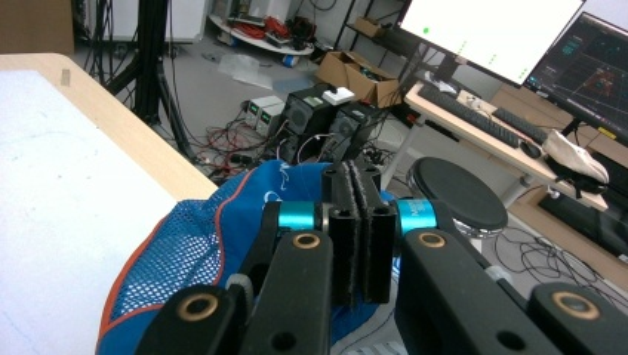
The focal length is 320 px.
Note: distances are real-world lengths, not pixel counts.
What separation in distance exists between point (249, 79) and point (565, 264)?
2.444 metres

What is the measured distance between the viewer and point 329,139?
5.809ft

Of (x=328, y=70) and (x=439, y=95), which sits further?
(x=328, y=70)

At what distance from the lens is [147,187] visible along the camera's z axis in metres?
0.459

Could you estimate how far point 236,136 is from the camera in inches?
70.67

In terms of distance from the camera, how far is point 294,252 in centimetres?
6.7

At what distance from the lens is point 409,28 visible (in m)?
1.469

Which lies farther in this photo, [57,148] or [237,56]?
[237,56]

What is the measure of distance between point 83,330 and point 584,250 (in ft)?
8.842

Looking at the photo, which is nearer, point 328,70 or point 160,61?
point 160,61

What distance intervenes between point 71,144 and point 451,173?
0.972 metres

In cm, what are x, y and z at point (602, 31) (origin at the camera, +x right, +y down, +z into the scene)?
(112.5, -56.8, 125.2)

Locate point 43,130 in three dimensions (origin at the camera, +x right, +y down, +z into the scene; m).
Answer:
(-0.398, -0.068, 0.471)

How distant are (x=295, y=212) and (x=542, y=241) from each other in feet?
8.418

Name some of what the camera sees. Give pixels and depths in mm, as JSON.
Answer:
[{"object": "wooden desk", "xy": [470, 130], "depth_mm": 1210}]

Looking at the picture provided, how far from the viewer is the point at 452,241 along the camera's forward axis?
69 millimetres

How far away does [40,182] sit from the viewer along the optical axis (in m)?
0.404

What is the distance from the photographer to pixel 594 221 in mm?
2059
